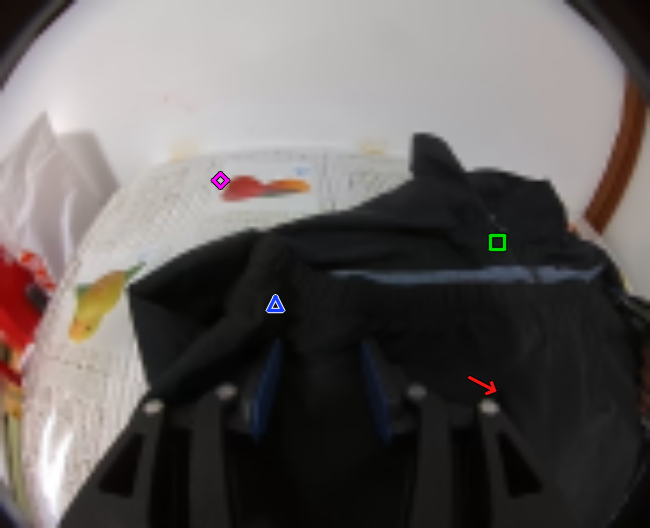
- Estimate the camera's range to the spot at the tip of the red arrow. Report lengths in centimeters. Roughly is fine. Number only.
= 11
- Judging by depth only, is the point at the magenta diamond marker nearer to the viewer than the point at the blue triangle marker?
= nope
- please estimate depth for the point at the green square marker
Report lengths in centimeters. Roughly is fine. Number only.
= 18
